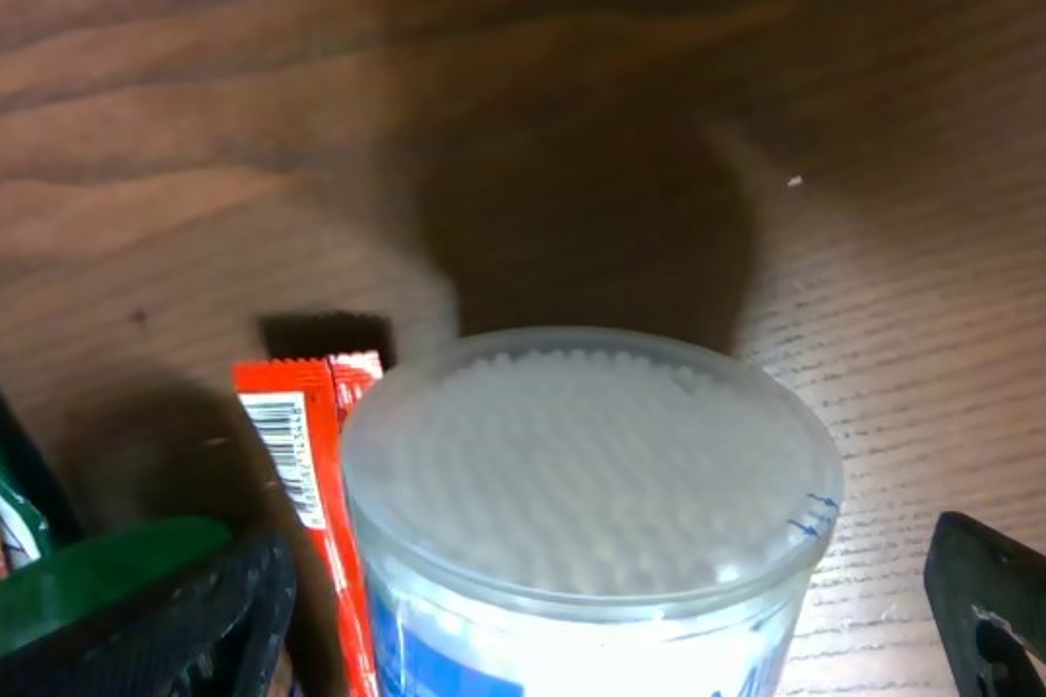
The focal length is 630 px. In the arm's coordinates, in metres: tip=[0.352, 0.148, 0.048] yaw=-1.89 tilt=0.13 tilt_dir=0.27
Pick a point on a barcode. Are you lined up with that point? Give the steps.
Barcode: pixel (276, 409)
Where the gripper would land: (597, 576)
Offset right in the image ≈ -0.076 m
Offset up in the image ≈ 0.004 m
Image right, in the arm's axes = (cos(yaw), sin(yaw)) = (cos(-1.89), sin(-1.89)) = (-0.314, -0.949)
Image up, in the arm's axes = (-sin(yaw), cos(yaw)) = (0.949, -0.314)
Move = offset right × image right + offset up × image up = -0.076 × (-0.314, -0.949) + 0.004 × (0.949, -0.314) = (0.028, 0.071) m
New position = tip + move = (0.352, 0.148) + (0.028, 0.071) = (0.380, 0.219) m
Length of the move = √(0.028² + 0.071²) = 0.076 m
Lined up (within 0.02 m)? 0.076 ≥ 0.02, so no
